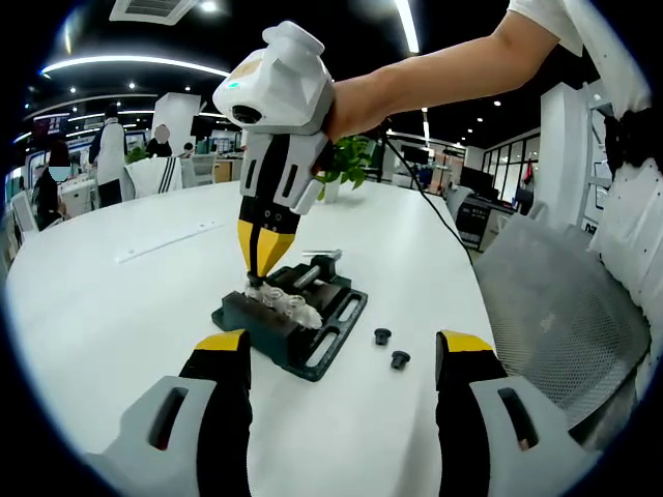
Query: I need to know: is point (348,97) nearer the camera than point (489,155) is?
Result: Yes
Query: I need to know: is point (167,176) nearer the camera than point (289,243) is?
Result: No
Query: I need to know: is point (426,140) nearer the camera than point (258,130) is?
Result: No
